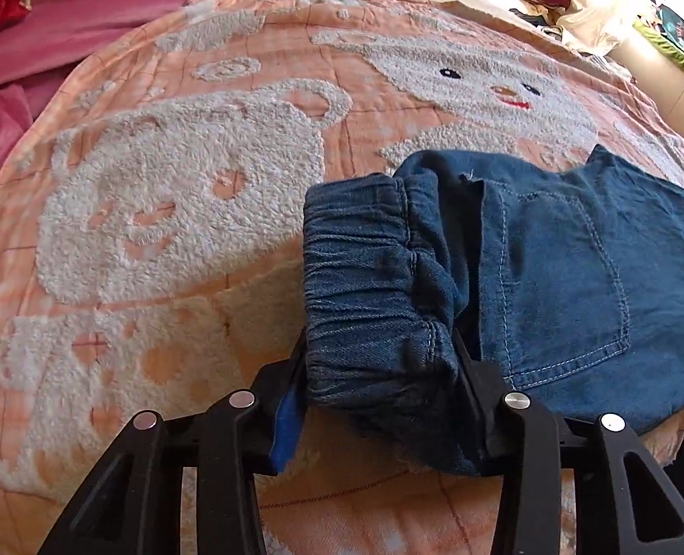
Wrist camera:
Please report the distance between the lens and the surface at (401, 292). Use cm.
Somewhere near 10.0 cm.

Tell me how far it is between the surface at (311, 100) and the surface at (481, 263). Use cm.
That's roughly 19.3 cm.

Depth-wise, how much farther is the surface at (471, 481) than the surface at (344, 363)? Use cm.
By about 2.3 cm.

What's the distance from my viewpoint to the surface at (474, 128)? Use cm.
Depth: 23.7 cm.

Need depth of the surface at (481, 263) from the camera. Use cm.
13.1 cm.

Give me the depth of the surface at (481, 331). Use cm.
Close to 12.1 cm.

